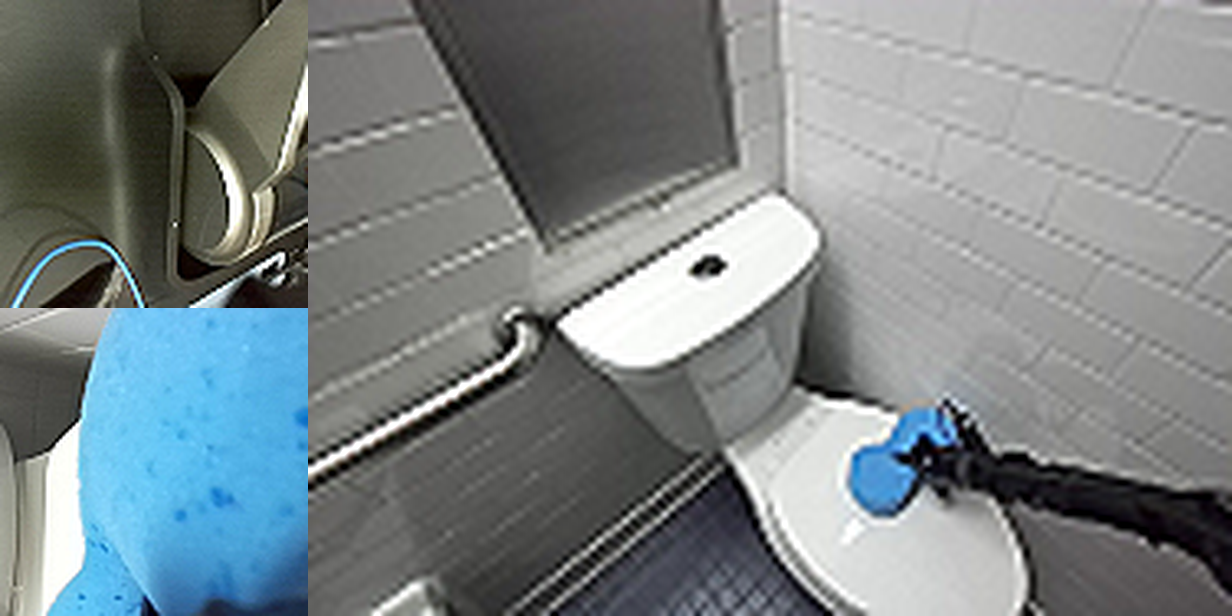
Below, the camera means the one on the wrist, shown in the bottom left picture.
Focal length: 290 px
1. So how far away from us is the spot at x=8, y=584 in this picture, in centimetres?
approximately 35.2 centimetres
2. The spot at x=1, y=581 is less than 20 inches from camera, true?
yes
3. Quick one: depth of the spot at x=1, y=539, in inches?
approximately 13.3 inches
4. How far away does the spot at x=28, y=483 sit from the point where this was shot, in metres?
approximately 0.348 metres
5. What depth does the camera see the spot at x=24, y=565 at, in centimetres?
approximately 35.6 centimetres
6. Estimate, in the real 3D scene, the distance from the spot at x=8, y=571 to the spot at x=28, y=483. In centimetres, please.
approximately 11.8 centimetres
